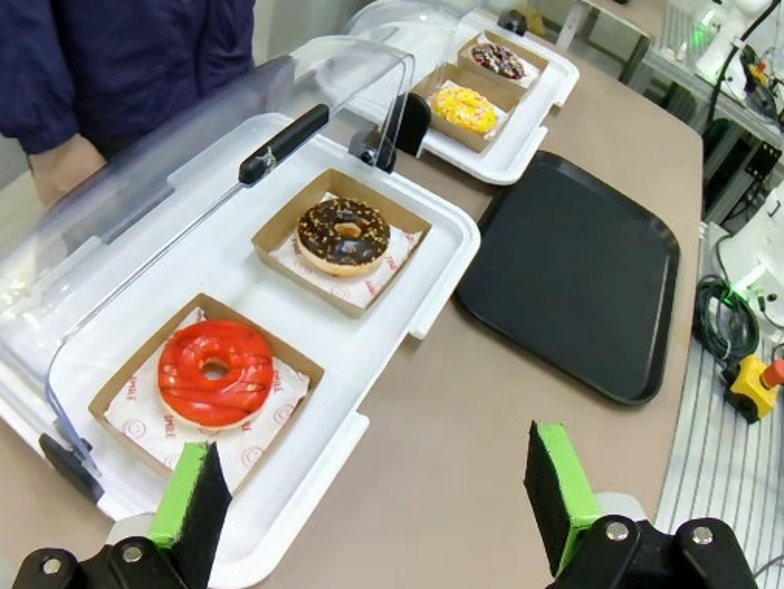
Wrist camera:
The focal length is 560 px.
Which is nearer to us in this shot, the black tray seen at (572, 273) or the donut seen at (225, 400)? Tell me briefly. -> It's the donut.
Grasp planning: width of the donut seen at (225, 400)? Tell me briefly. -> Around 9.2 cm, I'd say.
